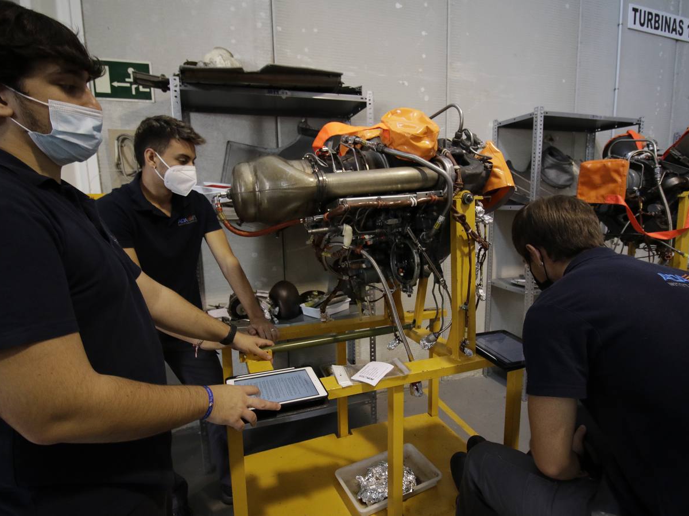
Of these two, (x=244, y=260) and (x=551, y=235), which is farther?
(x=244, y=260)

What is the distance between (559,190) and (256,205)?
8.29 ft

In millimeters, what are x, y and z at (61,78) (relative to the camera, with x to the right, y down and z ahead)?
(-549, -347, 681)

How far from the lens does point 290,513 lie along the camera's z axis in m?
1.40

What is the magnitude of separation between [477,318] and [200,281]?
7.08 ft

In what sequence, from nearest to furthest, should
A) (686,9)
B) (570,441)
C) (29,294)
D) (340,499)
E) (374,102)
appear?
(29,294)
(570,441)
(340,499)
(374,102)
(686,9)

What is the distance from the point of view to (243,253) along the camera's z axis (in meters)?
2.26

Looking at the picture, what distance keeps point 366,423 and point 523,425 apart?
99cm

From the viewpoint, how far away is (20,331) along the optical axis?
1.66 feet

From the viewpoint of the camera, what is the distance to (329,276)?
2.45m

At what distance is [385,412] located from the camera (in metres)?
2.59

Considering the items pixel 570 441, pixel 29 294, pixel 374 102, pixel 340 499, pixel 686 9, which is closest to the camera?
pixel 29 294

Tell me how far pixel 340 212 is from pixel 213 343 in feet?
2.48

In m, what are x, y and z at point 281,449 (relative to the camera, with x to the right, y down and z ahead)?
(-0.31, 0.95, 1.76)

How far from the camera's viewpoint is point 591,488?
104cm

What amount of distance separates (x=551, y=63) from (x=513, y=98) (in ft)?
1.36

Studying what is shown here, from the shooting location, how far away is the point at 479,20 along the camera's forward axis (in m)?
2.55

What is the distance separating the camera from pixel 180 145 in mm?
1548

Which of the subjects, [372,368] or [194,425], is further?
[194,425]

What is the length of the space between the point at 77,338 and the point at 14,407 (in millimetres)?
121

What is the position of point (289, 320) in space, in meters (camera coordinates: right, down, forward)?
(-0.30, 0.34, 1.95)

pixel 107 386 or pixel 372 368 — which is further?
pixel 372 368

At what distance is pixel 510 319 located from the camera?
304 centimetres
